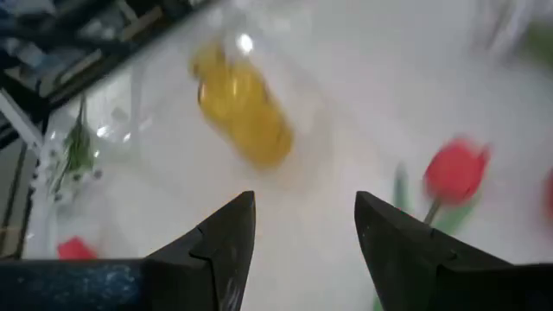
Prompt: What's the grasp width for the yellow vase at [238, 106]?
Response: 0.061 m

